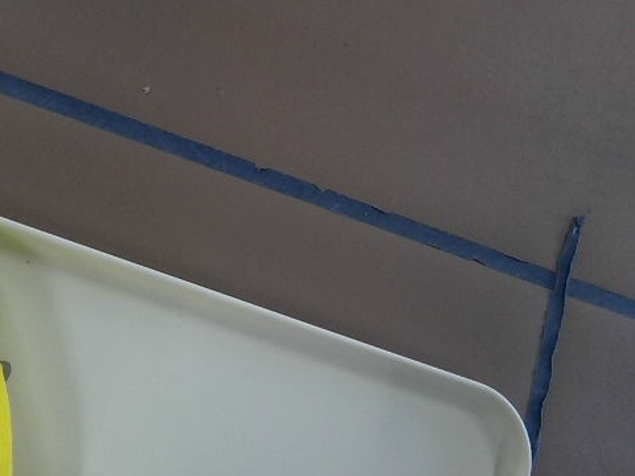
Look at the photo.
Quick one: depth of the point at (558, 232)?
Around 0.332 m
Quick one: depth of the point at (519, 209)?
Around 0.328 m
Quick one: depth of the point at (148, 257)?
Around 0.273 m
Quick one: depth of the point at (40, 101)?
Around 0.275 m
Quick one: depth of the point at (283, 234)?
Around 0.292 m
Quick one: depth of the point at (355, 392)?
Around 0.283 m
